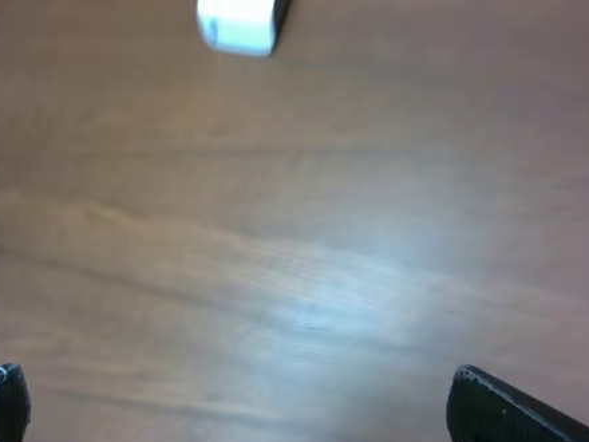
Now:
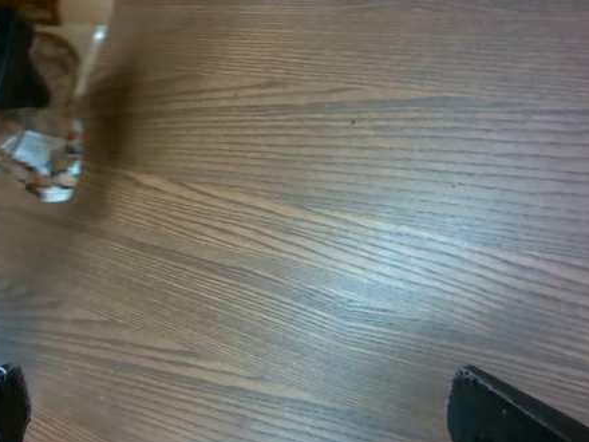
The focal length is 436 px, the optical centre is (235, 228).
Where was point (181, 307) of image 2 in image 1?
[135, 333]
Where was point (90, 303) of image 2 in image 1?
[42, 333]
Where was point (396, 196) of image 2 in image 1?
[331, 226]
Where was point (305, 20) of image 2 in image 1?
[251, 76]
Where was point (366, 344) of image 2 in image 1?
[307, 360]
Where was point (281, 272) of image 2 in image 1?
[230, 296]
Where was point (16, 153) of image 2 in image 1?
moved
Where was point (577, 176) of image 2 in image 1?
[474, 209]
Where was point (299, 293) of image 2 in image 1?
[246, 316]
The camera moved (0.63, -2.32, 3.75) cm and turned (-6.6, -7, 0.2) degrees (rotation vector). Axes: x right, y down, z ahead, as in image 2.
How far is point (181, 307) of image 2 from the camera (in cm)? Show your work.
In image 1: (135, 333)
Lens distortion: small
Corrected for the turn = (135, 333) rotated by (6.6, 7, -0.2) degrees = (192, 280)
Parallax in y = 280 - 307 = -27 px
Pixels from centre = 280 - 228 = 52 px
Depth = (focal length × move down - pixels from centre × move ahead) / parallax = (436 × (-2.32) - 52 × 3.75) / (-27) = (-1011.52 - 195) / (-27) = -1206.52 / (-27) = 44.7 cm
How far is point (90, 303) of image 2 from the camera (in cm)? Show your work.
In image 1: (42, 333)
Lens distortion: small
Corrected for the turn = (42, 333) rotated by (6.6, 7, -0.2) degrees = (106, 278)
Parallax in y = 278 - 303 = -25 px
Pixels from centre = 278 - 228 = 50 px
Depth = (focal length × move down - pixels from centre × move ahead) / parallax = (436 × (-2.32) - 50 × 3.75) / (-25) = (-1011.52 - 187.5) / (-25) = -1199.02 / (-25) = 48.0 cm
